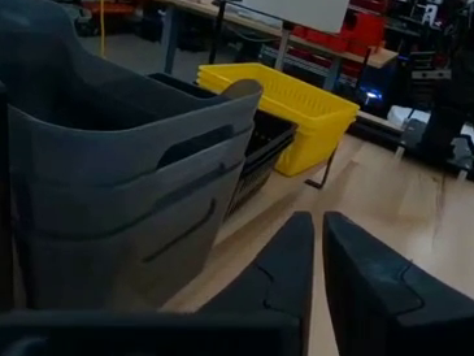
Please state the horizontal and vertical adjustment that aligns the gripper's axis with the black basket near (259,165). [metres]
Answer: left: 0.03 m, then down: 0.06 m
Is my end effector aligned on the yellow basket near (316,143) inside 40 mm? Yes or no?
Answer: no
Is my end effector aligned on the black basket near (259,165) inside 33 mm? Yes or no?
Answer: no
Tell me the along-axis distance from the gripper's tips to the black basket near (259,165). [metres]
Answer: 0.21 m
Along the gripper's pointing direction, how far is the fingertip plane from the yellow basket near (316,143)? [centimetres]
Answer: 32 cm
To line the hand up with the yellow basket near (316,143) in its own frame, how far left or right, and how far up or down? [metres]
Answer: right: 0.02 m, then down: 0.08 m
